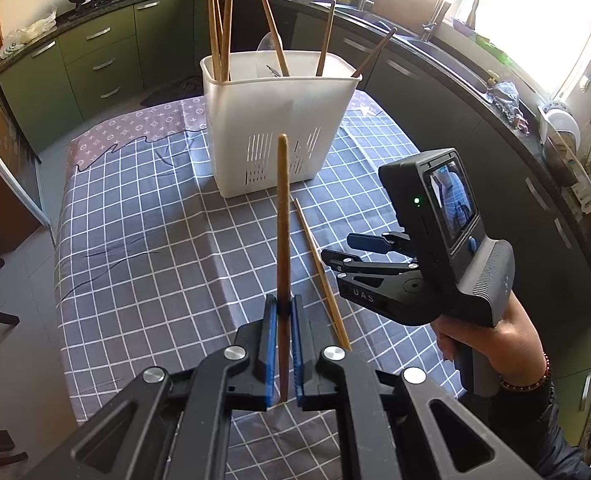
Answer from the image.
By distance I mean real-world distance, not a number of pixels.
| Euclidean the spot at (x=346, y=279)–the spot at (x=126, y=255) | 232 millimeters. |
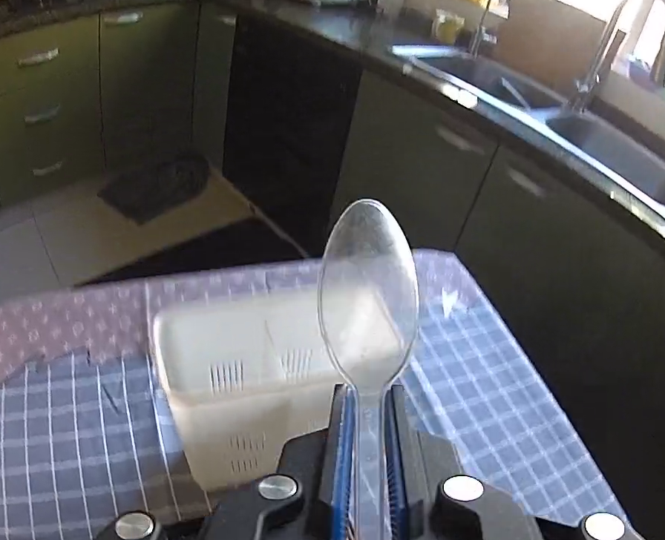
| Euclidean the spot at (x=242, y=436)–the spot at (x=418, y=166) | 881 millimeters. |
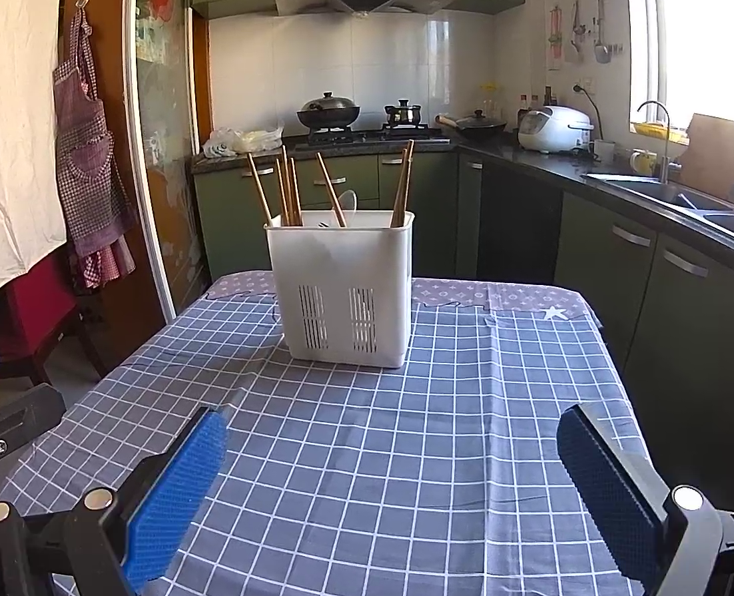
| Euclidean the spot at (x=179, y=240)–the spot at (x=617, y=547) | 1792 millimeters. |
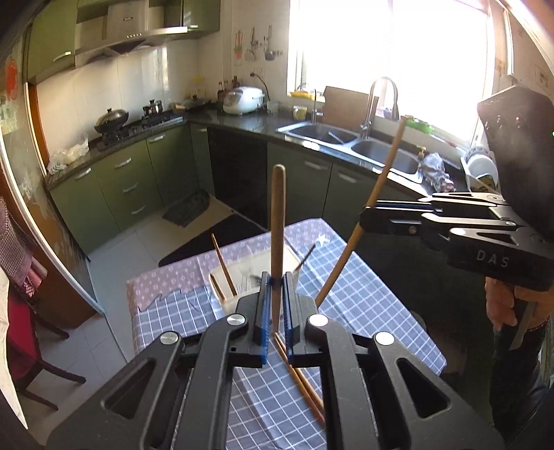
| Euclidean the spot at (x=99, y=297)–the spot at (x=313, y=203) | 1632 millimeters. |
